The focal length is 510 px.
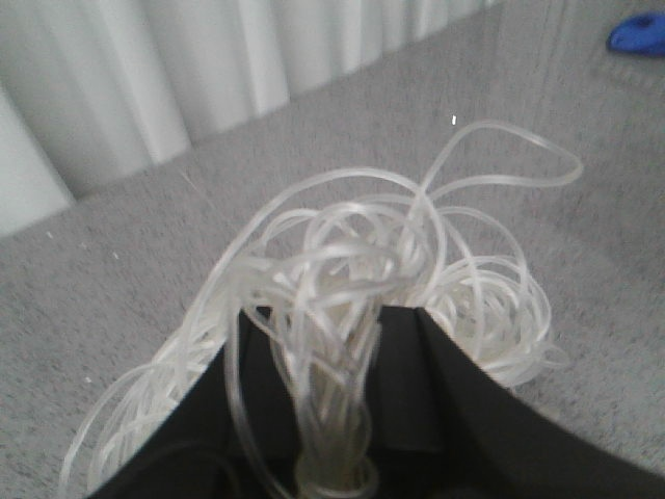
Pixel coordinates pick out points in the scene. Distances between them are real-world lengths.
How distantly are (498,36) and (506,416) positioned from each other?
724 millimetres

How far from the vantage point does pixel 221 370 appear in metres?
0.088

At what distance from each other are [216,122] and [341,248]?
18.96 inches

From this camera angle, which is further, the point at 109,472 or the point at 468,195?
the point at 468,195

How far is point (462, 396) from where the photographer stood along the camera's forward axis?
7.9 cm

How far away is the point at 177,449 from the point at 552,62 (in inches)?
27.01

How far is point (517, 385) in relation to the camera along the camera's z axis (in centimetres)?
33.8

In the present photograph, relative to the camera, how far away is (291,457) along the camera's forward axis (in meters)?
0.074

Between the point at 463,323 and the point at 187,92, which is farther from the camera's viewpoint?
the point at 187,92

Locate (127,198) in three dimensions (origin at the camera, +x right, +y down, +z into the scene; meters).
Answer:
(-0.208, -0.029, 0.517)

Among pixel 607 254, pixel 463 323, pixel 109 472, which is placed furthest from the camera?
pixel 607 254

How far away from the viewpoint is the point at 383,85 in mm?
637

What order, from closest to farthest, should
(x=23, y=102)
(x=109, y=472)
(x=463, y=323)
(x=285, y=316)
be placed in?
(x=285, y=316) < (x=463, y=323) < (x=109, y=472) < (x=23, y=102)

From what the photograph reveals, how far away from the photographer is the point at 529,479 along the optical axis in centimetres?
6.0

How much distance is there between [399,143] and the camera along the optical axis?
546 millimetres

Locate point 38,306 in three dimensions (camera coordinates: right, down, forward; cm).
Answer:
(-24.3, 6.6, 42.4)

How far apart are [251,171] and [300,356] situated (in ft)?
1.494

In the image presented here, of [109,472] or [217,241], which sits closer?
[109,472]

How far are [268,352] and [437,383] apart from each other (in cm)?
3.1

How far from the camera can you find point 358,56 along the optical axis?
64.3 cm

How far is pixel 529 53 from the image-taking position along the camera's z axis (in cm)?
66.5

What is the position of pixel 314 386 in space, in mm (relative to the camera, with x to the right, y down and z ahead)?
(-3, 28, 90)

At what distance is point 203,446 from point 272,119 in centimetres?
55.9
